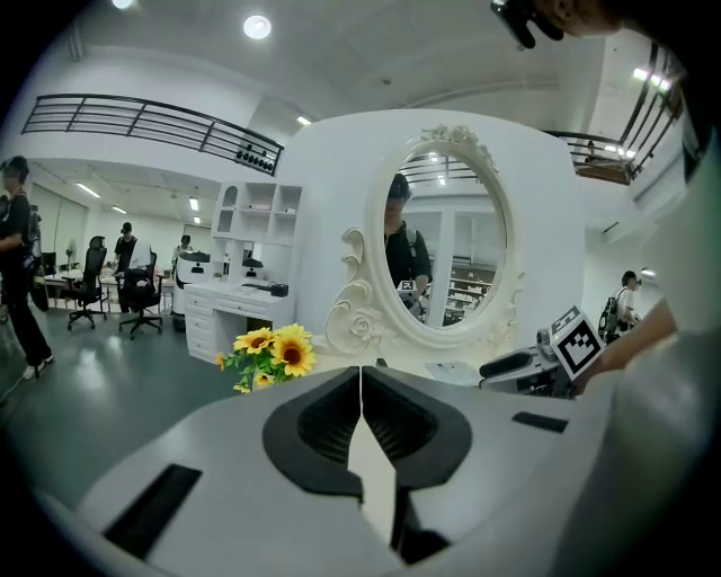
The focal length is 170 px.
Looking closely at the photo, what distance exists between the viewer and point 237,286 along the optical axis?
4.877 feet

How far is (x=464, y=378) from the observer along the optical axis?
0.360 metres

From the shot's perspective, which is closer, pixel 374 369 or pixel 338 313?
pixel 374 369

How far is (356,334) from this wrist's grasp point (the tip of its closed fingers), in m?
0.292

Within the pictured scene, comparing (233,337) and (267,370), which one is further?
(233,337)

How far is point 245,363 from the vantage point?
0.280 meters

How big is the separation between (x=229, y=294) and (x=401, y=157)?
4.963 feet

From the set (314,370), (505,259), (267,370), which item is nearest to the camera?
(267,370)

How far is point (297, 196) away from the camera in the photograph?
5.316 ft

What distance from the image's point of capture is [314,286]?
68.51 inches

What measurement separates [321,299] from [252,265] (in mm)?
1424

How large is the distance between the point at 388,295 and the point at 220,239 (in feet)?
6.669

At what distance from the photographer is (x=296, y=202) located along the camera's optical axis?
1644 millimetres

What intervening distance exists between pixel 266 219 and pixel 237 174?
1804 millimetres

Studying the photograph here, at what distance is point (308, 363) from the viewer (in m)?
0.323

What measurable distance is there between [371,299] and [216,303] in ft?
4.860

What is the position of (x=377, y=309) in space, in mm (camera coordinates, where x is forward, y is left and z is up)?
(414, -47, -58)

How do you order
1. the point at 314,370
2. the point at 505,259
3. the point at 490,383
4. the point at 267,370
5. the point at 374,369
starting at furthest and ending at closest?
the point at 505,259 → the point at 314,370 → the point at 267,370 → the point at 490,383 → the point at 374,369

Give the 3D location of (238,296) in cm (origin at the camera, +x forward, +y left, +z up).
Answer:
(122.9, 99.1, -9.1)

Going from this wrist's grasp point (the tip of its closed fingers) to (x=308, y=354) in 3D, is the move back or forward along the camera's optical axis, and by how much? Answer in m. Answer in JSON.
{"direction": "forward", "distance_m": 0.227}

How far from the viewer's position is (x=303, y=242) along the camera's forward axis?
1.701m

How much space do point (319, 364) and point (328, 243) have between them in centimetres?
150.0

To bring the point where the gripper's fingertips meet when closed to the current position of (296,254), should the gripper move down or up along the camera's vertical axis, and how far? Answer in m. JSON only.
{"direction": "up", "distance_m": 0.374}

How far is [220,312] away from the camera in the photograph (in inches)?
51.08

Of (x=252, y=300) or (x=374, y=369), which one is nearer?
(x=374, y=369)

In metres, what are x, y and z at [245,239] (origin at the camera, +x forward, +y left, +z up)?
(1.608, 1.229, 0.502)

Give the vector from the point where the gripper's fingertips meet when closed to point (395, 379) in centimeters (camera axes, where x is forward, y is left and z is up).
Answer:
(-2.3, -1.3, 0.1)
